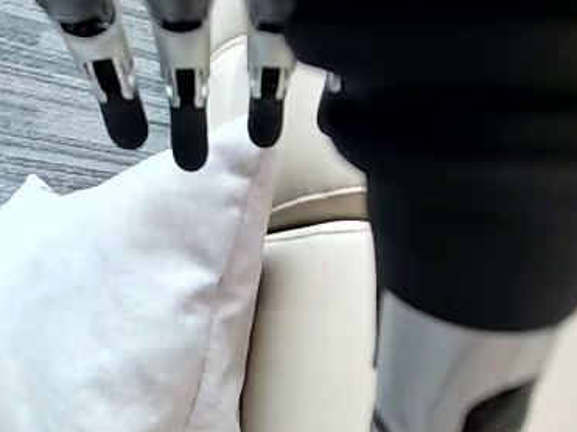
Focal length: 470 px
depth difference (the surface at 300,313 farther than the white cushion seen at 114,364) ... 5.5 cm.
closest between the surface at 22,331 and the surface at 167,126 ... The surface at 22,331.
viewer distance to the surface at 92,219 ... 27.1 cm.
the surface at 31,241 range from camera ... 30.6 cm.
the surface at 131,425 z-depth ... 24.9 cm.
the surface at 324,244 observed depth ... 31.6 cm.
